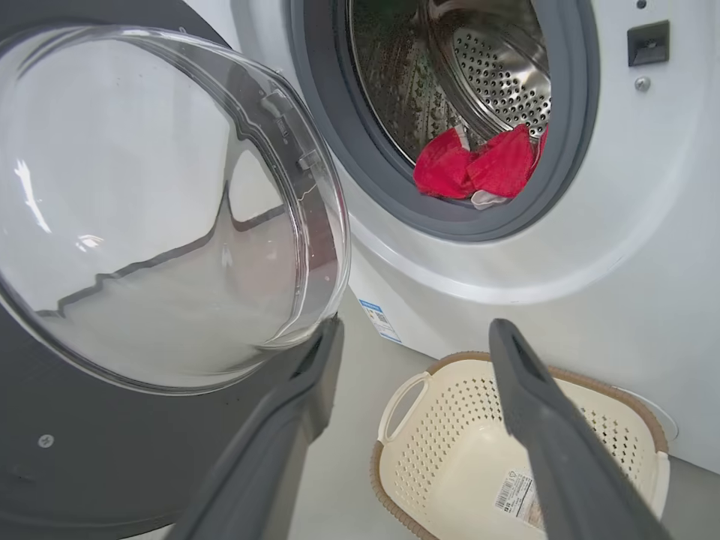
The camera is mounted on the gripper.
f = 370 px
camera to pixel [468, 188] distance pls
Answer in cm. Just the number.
46.1
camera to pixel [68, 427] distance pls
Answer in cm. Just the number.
21.5
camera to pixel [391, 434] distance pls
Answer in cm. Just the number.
47.3
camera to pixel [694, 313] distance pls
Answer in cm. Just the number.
26.3
